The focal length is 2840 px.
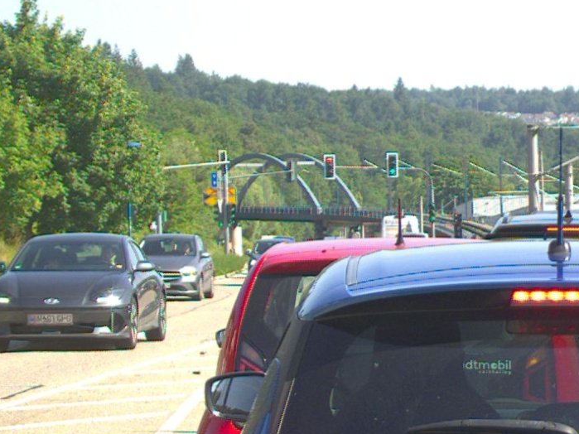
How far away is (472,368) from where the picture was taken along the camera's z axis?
6.73 meters

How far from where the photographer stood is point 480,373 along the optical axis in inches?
237

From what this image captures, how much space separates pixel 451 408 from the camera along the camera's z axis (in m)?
6.84

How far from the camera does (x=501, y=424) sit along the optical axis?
5601 millimetres

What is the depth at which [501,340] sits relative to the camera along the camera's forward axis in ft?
18.4

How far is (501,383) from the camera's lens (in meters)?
5.58

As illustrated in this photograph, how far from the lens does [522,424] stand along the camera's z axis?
5.60m
